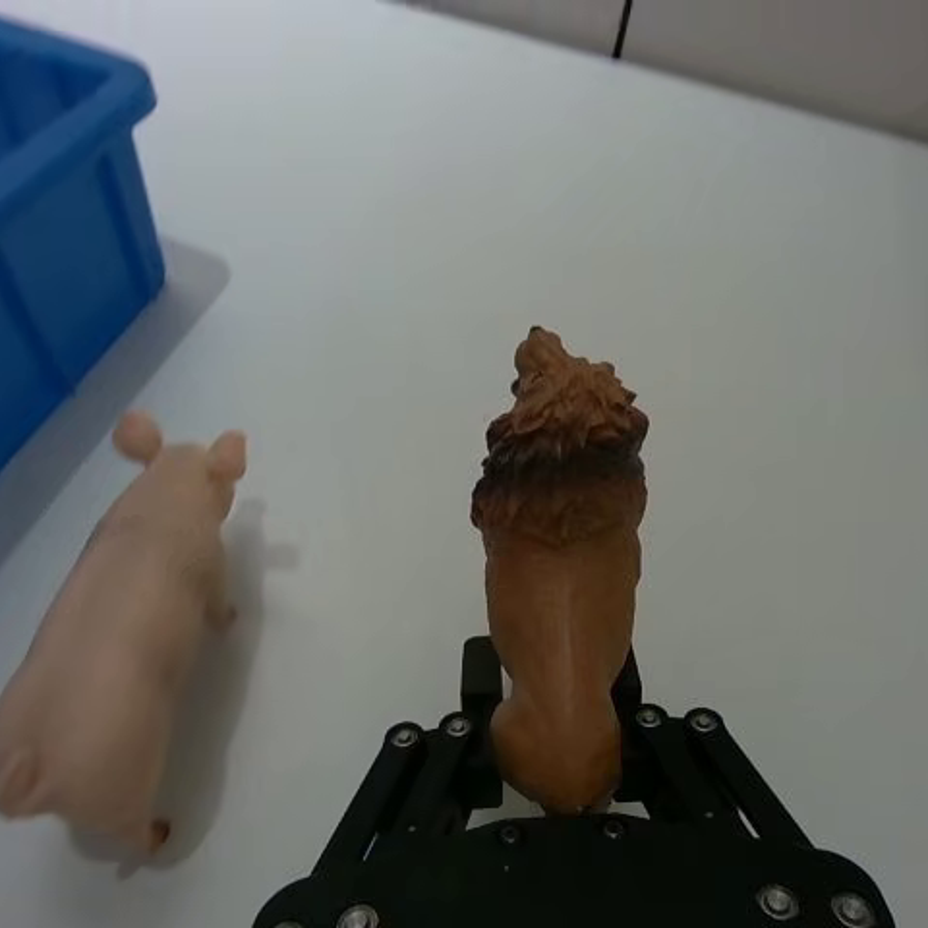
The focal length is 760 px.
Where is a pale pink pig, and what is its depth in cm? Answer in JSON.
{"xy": [76, 743], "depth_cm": 13.3}
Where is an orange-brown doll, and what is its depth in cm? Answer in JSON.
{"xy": [557, 511], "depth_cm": 14.0}
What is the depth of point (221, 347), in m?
0.258
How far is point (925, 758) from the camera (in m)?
0.204
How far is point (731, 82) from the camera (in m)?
0.430
